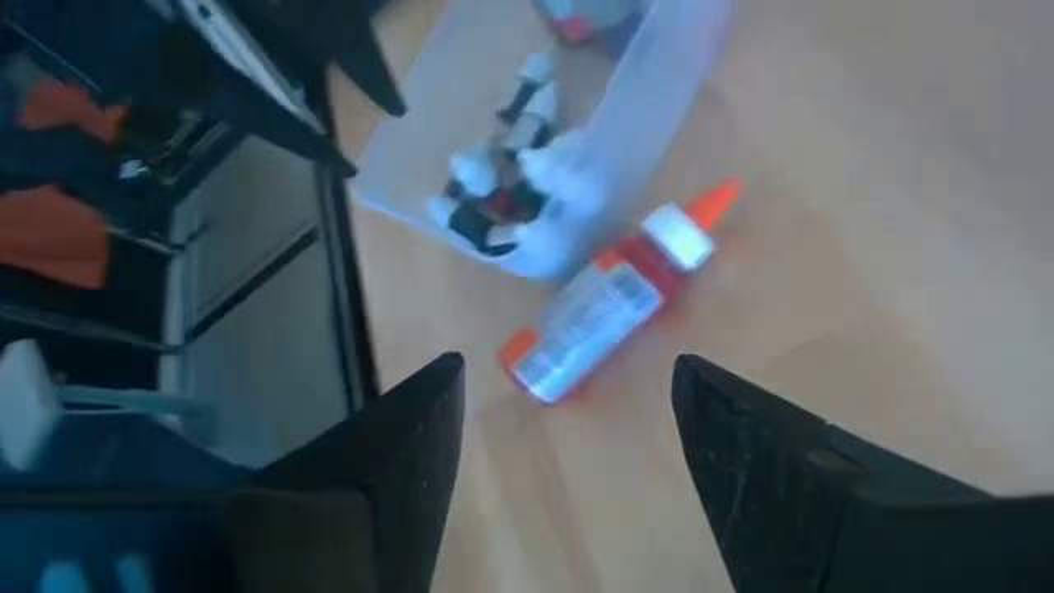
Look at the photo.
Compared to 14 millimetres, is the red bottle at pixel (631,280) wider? yes
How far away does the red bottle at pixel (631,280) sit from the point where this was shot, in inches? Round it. 8 inches
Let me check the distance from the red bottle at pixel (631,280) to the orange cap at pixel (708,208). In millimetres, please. 42 millimetres
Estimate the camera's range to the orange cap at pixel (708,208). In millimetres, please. 208 millimetres
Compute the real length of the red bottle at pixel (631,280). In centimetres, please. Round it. 12 centimetres
